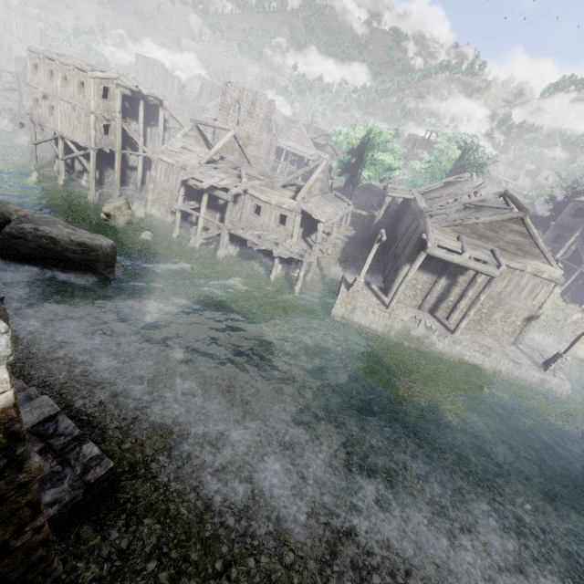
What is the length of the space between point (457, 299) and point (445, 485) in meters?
13.5

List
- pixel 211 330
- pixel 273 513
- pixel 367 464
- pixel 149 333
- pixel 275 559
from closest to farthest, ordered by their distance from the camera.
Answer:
pixel 275 559 < pixel 273 513 < pixel 367 464 < pixel 149 333 < pixel 211 330

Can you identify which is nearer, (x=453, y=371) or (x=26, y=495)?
(x=26, y=495)

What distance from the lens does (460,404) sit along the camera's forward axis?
623 inches

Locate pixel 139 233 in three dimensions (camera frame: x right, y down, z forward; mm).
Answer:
(-12522, -4822, 23922)

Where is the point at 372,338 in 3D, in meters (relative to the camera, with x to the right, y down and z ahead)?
(5.29, 3.08, 19.12)

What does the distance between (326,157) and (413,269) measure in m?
34.3

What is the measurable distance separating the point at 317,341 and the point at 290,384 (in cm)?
423

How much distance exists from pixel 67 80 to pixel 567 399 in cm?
4464

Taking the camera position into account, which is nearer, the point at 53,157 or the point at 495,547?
the point at 495,547

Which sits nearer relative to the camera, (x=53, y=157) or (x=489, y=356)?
(x=489, y=356)

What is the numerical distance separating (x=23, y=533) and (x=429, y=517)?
444 inches

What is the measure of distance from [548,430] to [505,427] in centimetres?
300

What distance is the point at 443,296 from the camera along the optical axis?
21.2m

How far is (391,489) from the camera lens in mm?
10375

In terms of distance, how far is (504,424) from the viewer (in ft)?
50.1

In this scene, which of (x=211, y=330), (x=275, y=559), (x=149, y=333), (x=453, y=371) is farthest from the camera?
(x=453, y=371)

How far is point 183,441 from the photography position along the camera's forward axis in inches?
381

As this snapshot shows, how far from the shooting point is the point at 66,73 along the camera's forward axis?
80.2 feet

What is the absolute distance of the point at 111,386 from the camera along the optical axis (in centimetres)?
1073

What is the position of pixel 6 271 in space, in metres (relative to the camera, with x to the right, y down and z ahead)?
(-14.84, -1.07, 15.20)

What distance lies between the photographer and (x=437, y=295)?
2123 cm

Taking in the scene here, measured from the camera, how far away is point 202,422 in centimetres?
1062
